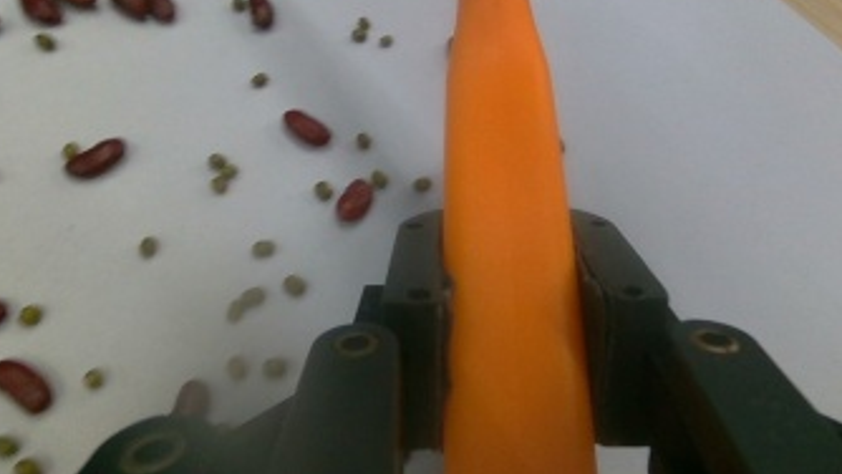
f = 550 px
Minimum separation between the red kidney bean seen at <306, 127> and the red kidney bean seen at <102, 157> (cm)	4.4
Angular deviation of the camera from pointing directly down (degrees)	30
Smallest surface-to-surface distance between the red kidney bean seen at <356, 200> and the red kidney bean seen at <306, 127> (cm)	1.6
